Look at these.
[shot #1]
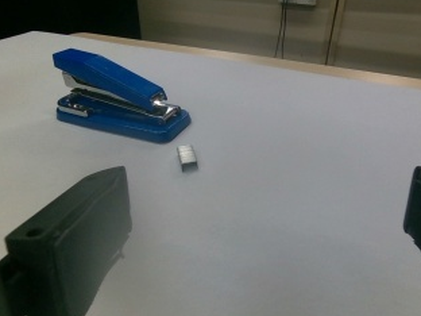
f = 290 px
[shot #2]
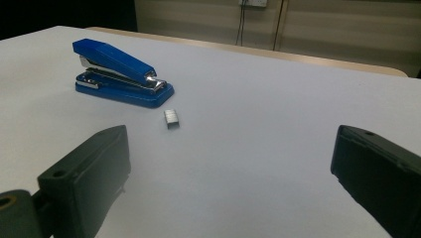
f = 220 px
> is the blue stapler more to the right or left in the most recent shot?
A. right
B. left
B
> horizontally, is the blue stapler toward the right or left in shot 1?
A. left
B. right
A
